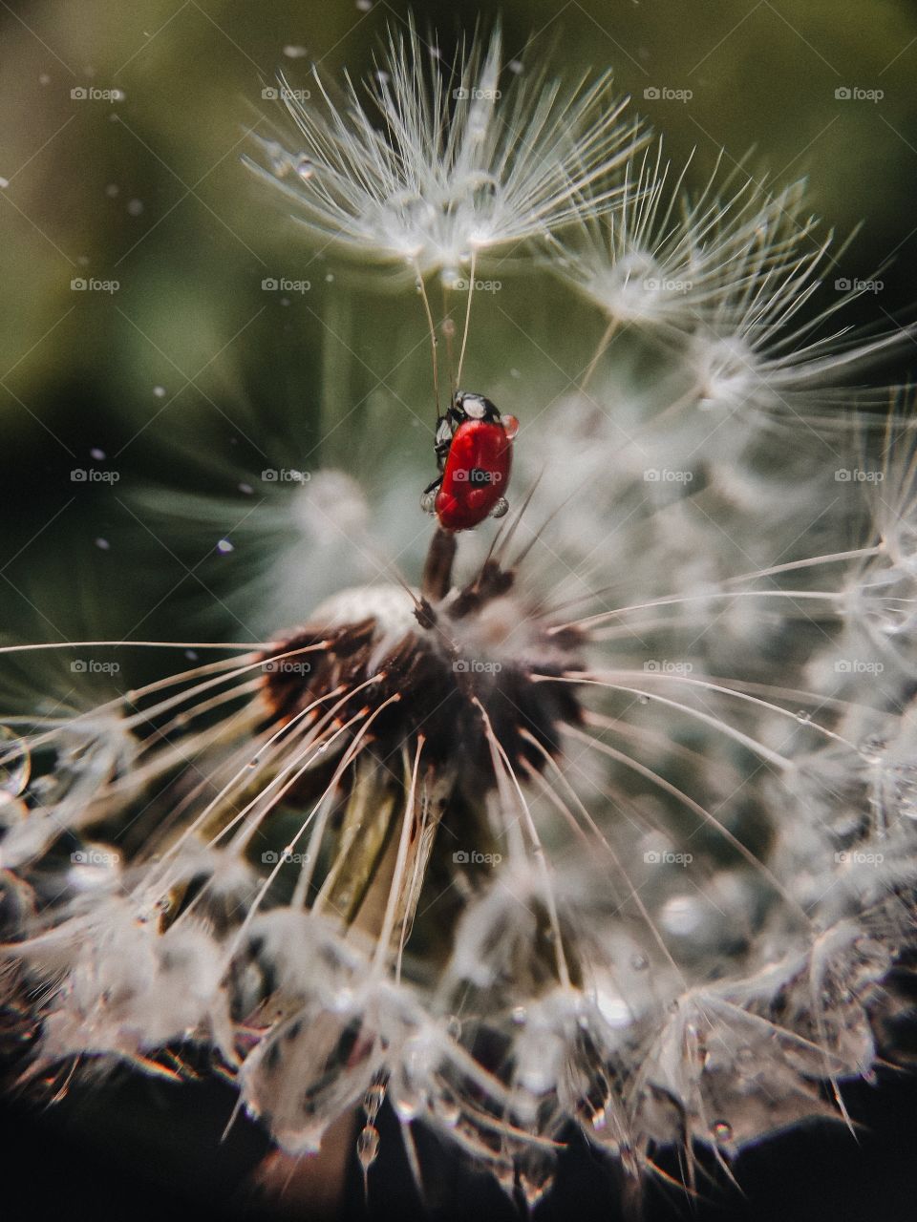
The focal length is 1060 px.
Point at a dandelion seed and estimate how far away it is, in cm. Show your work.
Location: (448, 159)
Edges: (257, 170), (638, 137)
Size in the image = √((638 - 257)² + (170 - 137)²) = 382 px
Real size ≈ 1.4 cm
Distance = focal length · real size / size in the image = 1060 · 1.4 / 382 = 3.9 cm
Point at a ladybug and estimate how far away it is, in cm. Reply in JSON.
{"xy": [471, 463], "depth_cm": 3.7}
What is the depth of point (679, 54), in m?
0.039
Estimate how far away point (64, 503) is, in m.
0.039
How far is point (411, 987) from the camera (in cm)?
3.9
